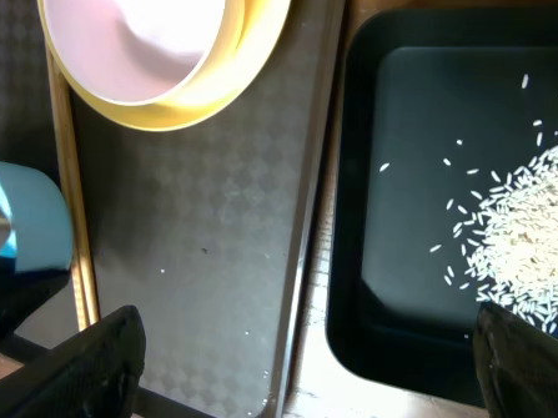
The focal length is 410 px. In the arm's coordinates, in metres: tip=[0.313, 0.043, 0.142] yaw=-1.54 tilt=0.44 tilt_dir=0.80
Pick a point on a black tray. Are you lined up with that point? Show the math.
Black tray: pixel (438, 63)
Spot straight below the gripper: (382, 222)
Offset right in the image ≈ 0.028 m
Offset up in the image ≈ 0.089 m
Image right, in the arm's axes = (cos(yaw), sin(yaw)) = (cos(-1.54), sin(-1.54)) = (0.031, -1.000)
Image up, in the arm's axes = (-sin(yaw), cos(yaw)) = (1.000, 0.031)
Move = offset right × image right + offset up × image up = 0.028 × (0.031, -1.000) + 0.089 × (1.000, 0.031) = (0.090, -0.025) m
Goal = tip + move = (0.313, 0.043) + (0.090, -0.025) = (0.403, 0.018) m
Length of the move = √(0.090² + (-0.025)²) = 0.093 m
Lined up (within 0.02 m)? 0.093 ≥ 0.02, so no
